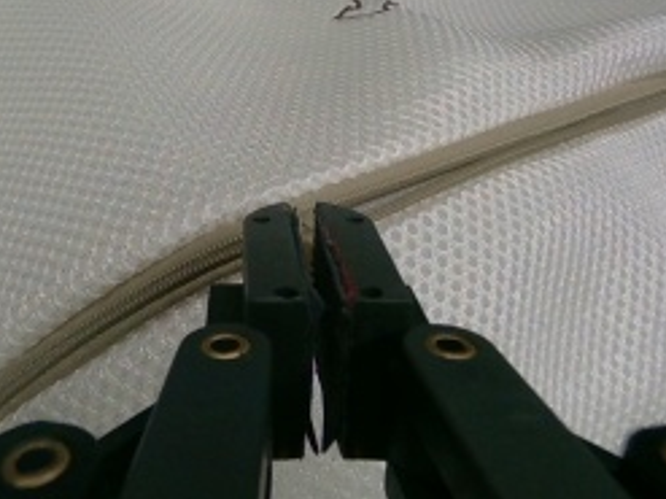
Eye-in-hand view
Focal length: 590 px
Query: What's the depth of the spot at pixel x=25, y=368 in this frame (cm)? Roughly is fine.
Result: Roughly 12 centimetres.
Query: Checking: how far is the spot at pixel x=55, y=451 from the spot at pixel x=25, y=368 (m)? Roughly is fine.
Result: 0.08 metres
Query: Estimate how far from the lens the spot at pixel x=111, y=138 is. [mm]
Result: The spot at pixel x=111, y=138 sits about 164 millimetres away.
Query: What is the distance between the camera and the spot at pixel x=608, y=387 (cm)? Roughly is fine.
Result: 19 centimetres, roughly.
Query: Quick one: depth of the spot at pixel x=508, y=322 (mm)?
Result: Around 172 millimetres.
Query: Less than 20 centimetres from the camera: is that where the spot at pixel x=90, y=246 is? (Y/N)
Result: Y.
